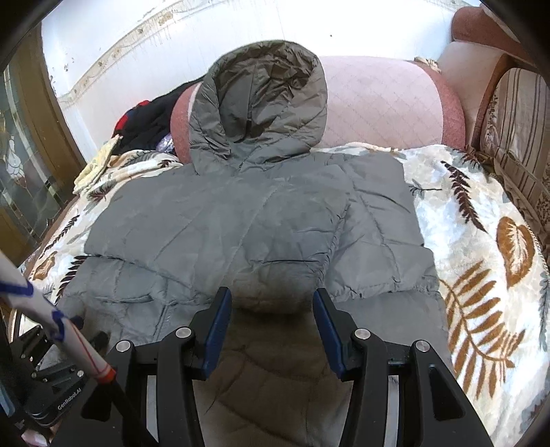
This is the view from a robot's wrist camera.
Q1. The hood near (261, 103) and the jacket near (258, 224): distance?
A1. Approx. 29.7 cm

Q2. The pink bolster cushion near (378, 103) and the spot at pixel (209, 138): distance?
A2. Approx. 33.7 cm

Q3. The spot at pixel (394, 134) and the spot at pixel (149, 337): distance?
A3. Approx. 51.5 cm

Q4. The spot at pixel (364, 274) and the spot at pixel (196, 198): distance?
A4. Approx. 17.7 cm

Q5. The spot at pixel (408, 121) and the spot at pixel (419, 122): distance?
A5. Approx. 2.8 cm

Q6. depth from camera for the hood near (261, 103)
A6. Approx. 33.9 cm

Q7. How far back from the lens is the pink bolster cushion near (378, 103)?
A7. Approx. 31.8 cm

